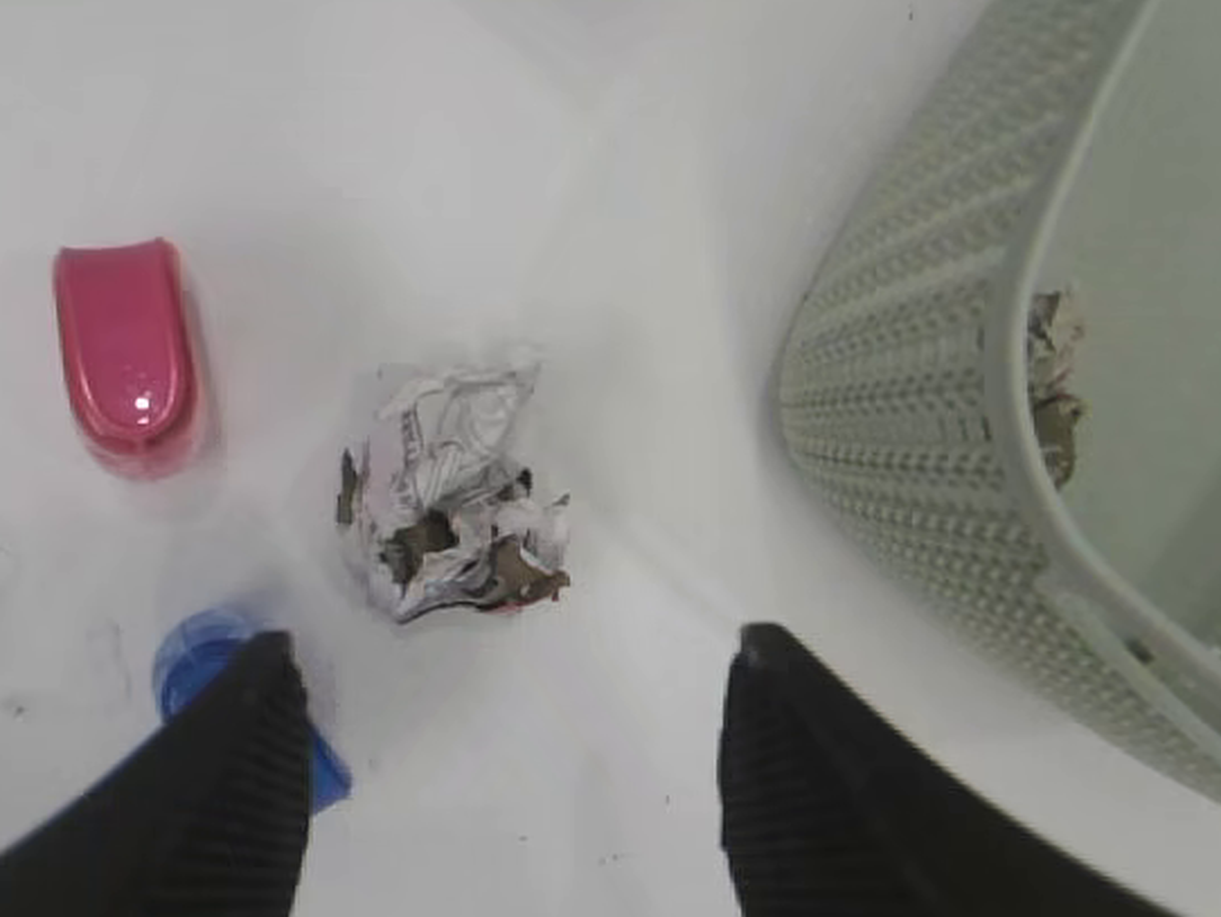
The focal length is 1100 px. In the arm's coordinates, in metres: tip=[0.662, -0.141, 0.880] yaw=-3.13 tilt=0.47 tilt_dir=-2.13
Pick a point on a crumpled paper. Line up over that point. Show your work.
Crumpled paper: at (453, 492)
Spot straight below the gripper: (390, 562)
Offset right in the picture ≈ 0.010 m
Offset up in the picture ≈ 0.012 m
Picture right, in the arm's axes = (cos(yaw), sin(yaw)) = (cos(-3.13), sin(-3.13)) = (-1.000, -0.012)
Picture up, in the arm's axes = (-sin(yaw), cos(yaw)) = (0.012, -1.000)
Move = offset right × picture right + offset up × picture up = 0.010 × (-1.000, -0.012) + 0.012 × (0.012, -1.000) = (-0.010, -0.012) m
New position = tip + move = (0.662, -0.141) + (-0.010, -0.012) = (0.652, -0.153) m
Distance to move = √((-0.010)² + (-0.012)²) = 0.016 m
Lined up already (within 0.02 m)? 0.016 < 0.02, so yes
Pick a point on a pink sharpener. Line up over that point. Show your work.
Pink sharpener: at (129, 352)
Spot straight below the gripper: (390, 562)
Offset right in the picture ≈ -0.042 m
Offset up in the picture ≈ 0.035 m
Picture right, in the arm's axes = (cos(yaw), sin(yaw)) = (cos(-3.13), sin(-3.13)) = (-1.000, -0.012)
Picture up, in the arm's axes = (-sin(yaw), cos(yaw)) = (0.012, -1.000)
Move = offset right × picture right + offset up × picture up = -0.042 × (-1.000, -0.012) + 0.035 × (0.012, -1.000) = (0.042, -0.034) m
New position = tip + move = (0.662, -0.141) + (0.042, -0.034) = (0.704, -0.175) m
Distance to move = √(0.042² + (-0.034)²) = 0.054 m
Lined up already (within 0.02 m)? 0.054 ≥ 0.02, so no
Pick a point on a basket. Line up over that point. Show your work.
Basket: at (920, 339)
Spot straight below the gripper: (390, 562)
Offset right in the picture ≈ 0.070 m
Offset up in the picture ≈ 0.036 m
Picture right, in the arm's axes = (cos(yaw), sin(yaw)) = (cos(-3.13), sin(-3.13)) = (-1.000, -0.012)
Picture up, in the arm's axes = (-sin(yaw), cos(yaw)) = (0.012, -1.000)
Move = offset right × picture right + offset up × picture up = 0.070 × (-1.000, -0.012) + 0.036 × (0.012, -1.000) = (-0.070, -0.037) m
New position = tip + move = (0.662, -0.141) + (-0.070, -0.037) = (0.592, -0.178) m
Distance to move = √((-0.070)² + (-0.037)²) = 0.079 m
Lined up already (within 0.02 m)? 0.079 ≥ 0.02, so no
